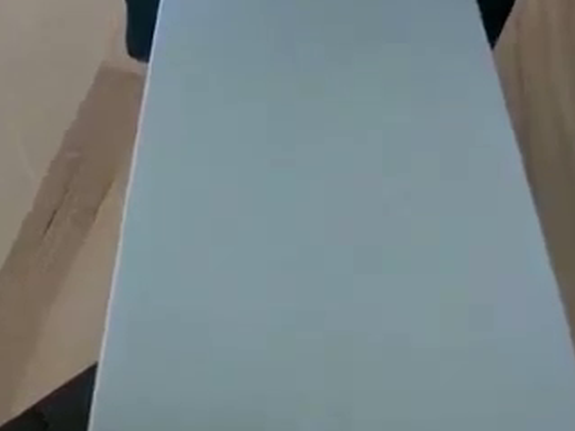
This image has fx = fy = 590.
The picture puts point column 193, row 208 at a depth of 78 mm.
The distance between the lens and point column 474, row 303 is 71 mm.
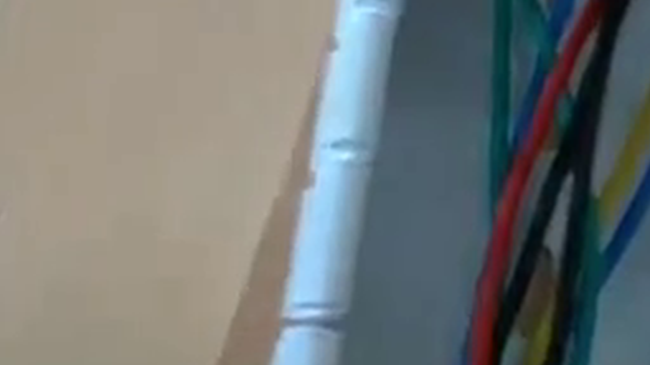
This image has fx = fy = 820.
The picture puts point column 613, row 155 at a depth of 127 mm.
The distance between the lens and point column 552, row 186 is 120 mm.
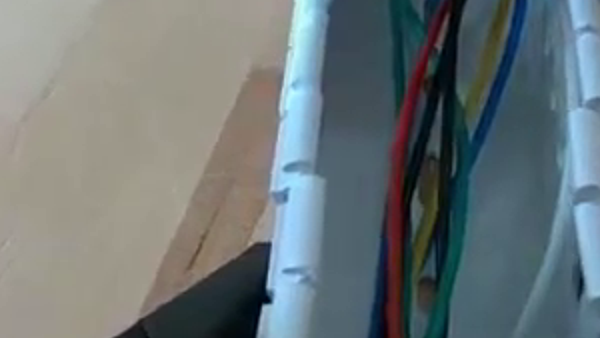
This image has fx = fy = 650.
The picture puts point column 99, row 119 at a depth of 185 mm.
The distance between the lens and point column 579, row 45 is 95 mm.
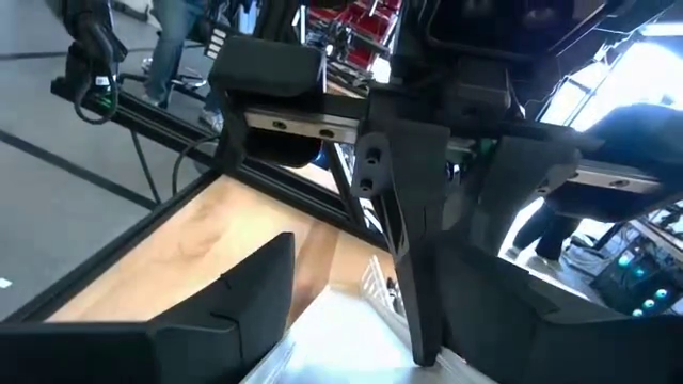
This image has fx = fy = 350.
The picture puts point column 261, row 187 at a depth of 522 mm.
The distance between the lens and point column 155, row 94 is 2267 mm.
